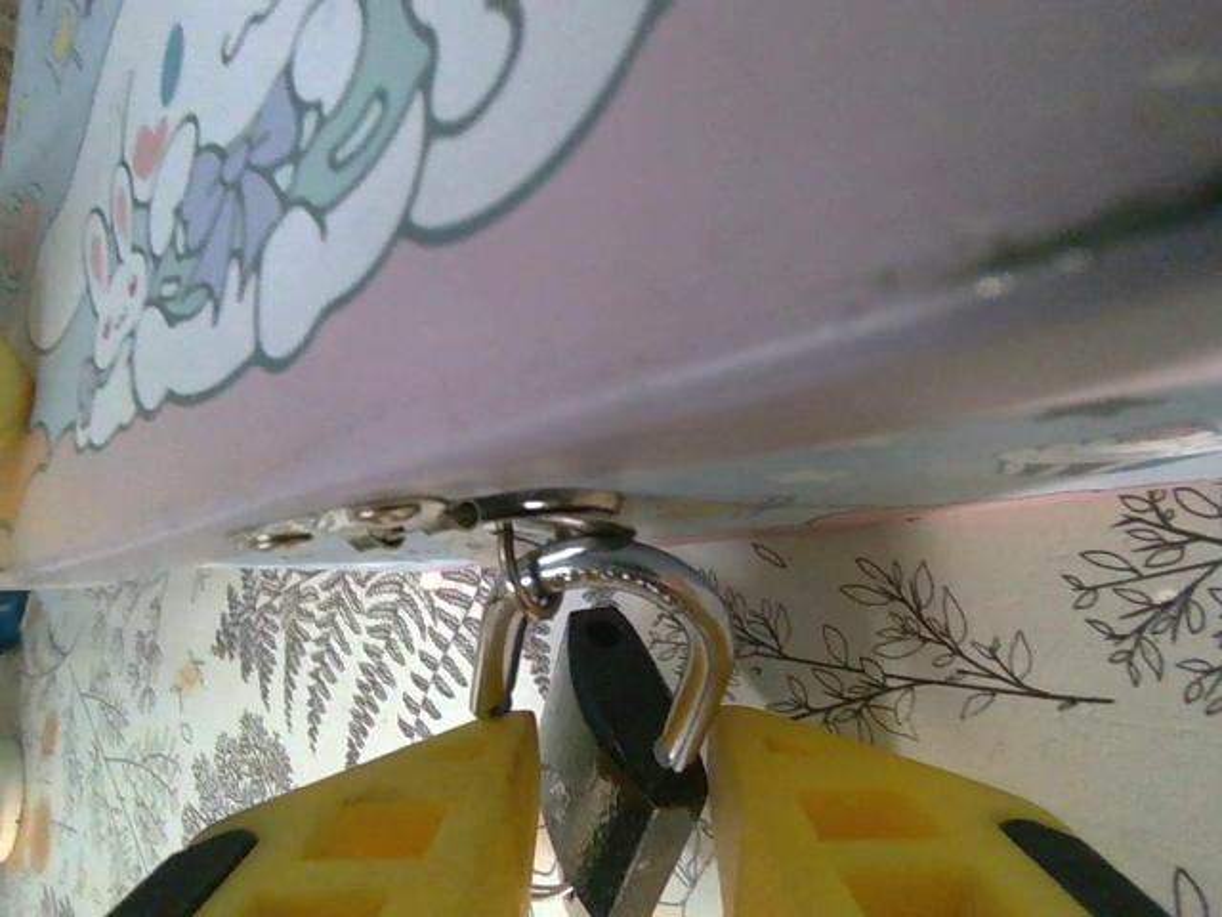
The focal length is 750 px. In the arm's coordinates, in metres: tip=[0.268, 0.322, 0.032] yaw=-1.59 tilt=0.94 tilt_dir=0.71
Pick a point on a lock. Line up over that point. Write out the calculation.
Lock: pixel (608, 803)
Where the gripper would land: (626, 742)
Offset right in the picture ≈ 0.000 m
Offset up in the picture ≈ -0.006 m
Picture right, in the arm's axes = (cos(yaw), sin(yaw)) = (cos(-1.59), sin(-1.59)) = (-0.019, -1.000)
Picture up, in the arm's axes = (-sin(yaw), cos(yaw)) = (1.000, -0.019)
Move = offset right × picture right + offset up × picture up = 0.000 × (-0.019, -1.000) + (-0.006) × (1.000, -0.019) = (-0.006, 0.000) m
Target = tip + move = (0.268, 0.322) + (-0.006, 0.000) = (0.262, 0.322) m
Distance to move = √((-0.006)² + 0.000²) = 0.006 m
Lined up already (within 0.02 m)? 0.006 < 0.02, so yes
